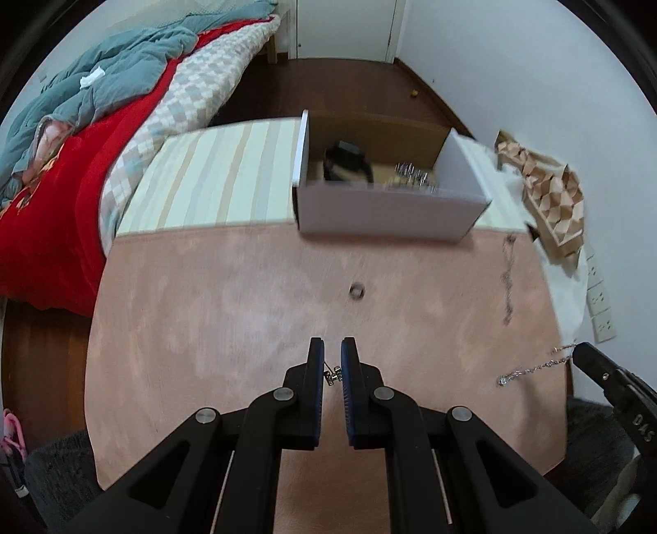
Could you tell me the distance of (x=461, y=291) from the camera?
0.765ft

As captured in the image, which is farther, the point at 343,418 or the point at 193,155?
the point at 193,155

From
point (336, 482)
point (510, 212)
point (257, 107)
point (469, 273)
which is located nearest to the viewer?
point (336, 482)

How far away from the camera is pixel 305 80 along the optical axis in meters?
1.308

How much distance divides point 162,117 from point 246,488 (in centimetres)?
53.1

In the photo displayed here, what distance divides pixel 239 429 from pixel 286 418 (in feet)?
0.053

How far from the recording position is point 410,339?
21.1 centimetres

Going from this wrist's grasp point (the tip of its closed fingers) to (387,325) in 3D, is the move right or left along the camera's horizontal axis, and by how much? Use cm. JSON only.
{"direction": "right", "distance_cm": 5.0}

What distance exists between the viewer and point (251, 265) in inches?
9.11

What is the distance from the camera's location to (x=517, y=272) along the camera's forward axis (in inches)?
9.78

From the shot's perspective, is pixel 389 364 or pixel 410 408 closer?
pixel 410 408

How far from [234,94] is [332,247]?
161.5cm

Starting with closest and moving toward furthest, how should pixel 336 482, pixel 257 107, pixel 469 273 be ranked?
pixel 336 482 → pixel 469 273 → pixel 257 107

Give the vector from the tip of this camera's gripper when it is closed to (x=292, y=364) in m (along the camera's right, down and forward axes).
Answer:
(-0.031, 0.036, 0.066)

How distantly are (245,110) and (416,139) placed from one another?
126.2 cm

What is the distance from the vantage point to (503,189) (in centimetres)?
31.0

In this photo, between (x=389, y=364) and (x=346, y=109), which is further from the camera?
(x=346, y=109)

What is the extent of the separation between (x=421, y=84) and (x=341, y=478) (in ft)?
6.825

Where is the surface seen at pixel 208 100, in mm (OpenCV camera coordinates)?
(-266, -391, 400)

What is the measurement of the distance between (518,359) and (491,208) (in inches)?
8.00

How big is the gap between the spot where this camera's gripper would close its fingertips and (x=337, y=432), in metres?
0.100

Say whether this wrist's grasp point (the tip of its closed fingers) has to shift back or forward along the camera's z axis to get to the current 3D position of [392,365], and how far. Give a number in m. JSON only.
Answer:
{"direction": "forward", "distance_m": 0.070}

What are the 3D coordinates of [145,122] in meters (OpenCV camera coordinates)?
(-0.336, -0.284, 0.297)

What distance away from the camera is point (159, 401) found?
170 millimetres

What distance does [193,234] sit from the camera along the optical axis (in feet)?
0.795

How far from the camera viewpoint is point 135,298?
0.207 meters

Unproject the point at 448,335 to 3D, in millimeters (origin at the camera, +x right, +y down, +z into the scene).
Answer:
(111, 53, 214)
